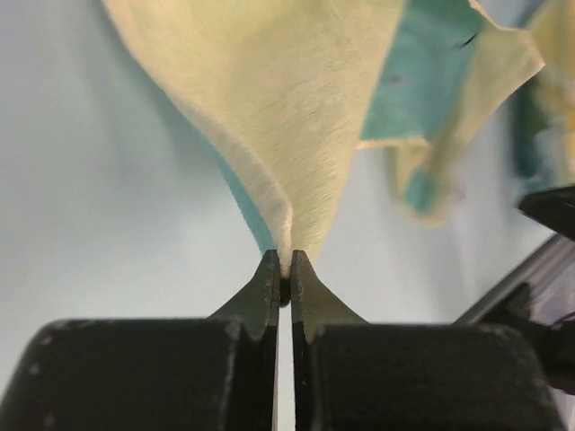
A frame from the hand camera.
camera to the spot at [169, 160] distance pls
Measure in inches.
around 8.8 inches
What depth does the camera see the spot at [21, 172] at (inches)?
around 7.2 inches
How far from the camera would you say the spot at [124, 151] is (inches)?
around 8.2 inches
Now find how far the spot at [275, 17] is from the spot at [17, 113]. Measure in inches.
around 6.5 inches
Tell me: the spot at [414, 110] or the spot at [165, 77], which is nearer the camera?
the spot at [165, 77]
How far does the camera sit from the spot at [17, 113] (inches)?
around 7.0 inches
